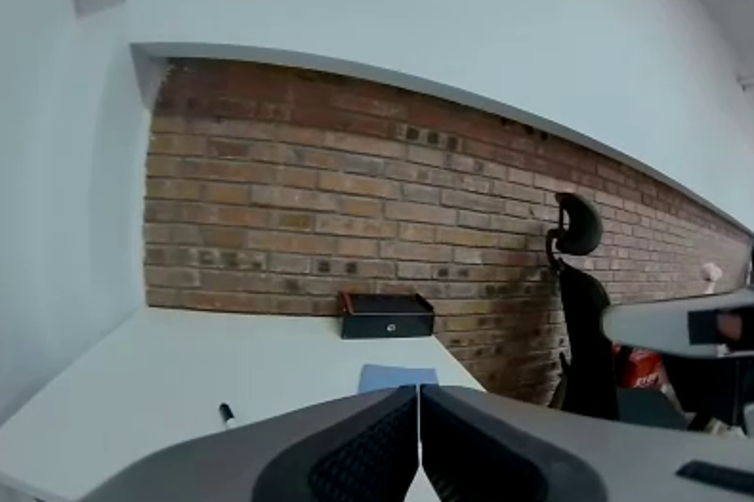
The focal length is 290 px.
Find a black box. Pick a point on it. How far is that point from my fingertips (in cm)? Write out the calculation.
Where the fingertips would meet: pixel (432, 376), depth ≈ 11.0 cm
Black box: pixel (384, 315), depth ≈ 70.7 cm
Ahead = object depth - fingertip depth = 70.7 - 11.0 = 59.7 cm
Right of the fingertips ≈ -7.9 cm
Down from the fingertips ≈ 12.8 cm
Total distance = √(ahead² + right² + down²) = √(59.7² + (-7.9)² + 12.8²) = 61.6 cm
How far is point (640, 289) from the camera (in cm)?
132.9
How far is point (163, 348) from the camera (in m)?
0.47
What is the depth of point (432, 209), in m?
0.88
